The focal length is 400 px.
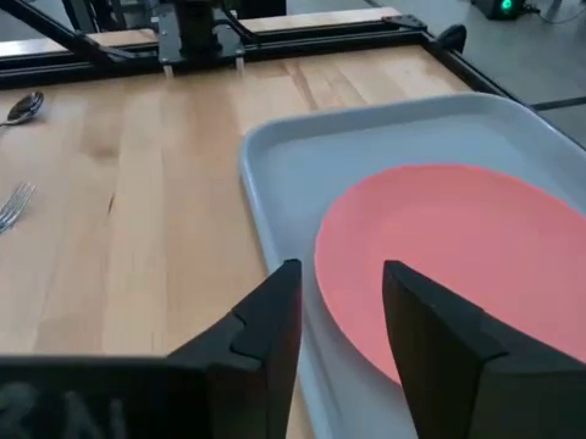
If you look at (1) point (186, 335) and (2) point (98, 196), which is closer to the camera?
(1) point (186, 335)

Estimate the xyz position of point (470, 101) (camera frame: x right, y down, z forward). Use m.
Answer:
(0.226, -0.150, 0.495)

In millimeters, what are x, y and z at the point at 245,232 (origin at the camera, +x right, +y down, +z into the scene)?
(-42, 12, 361)

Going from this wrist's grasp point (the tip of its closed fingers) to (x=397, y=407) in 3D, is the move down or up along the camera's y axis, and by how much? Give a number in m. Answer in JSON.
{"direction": "down", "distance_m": 0.101}

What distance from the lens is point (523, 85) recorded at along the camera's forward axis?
2.310m

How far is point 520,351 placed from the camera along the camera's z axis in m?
0.061

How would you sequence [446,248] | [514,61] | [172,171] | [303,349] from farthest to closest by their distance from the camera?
1. [514,61]
2. [172,171]
3. [446,248]
4. [303,349]

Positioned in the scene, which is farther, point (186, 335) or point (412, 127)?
point (412, 127)

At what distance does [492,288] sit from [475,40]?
120.25 inches

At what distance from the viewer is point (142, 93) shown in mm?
547

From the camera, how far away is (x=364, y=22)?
688mm

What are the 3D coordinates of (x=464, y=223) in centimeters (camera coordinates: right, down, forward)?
(15.6, 0.4, 35.6)

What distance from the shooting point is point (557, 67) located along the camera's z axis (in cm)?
250.0

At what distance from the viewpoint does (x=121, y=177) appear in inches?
16.48

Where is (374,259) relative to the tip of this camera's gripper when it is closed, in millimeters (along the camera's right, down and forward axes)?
(53, 13, 211)

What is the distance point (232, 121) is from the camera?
497mm

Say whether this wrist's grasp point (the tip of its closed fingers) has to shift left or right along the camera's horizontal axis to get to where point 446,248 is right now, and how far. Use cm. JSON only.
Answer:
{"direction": "right", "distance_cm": 11.8}

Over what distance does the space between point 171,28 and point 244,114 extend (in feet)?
0.795

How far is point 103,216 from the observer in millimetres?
377

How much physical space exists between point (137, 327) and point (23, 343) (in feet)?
0.257

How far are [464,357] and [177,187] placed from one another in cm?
37.8

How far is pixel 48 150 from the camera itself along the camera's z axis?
0.453 metres

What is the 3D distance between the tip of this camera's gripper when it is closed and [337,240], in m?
0.219

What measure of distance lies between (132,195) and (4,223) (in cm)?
11.4

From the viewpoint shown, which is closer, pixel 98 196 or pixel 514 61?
pixel 98 196

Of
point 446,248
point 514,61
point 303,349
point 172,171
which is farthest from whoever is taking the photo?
point 514,61

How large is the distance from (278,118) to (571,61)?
297.0cm
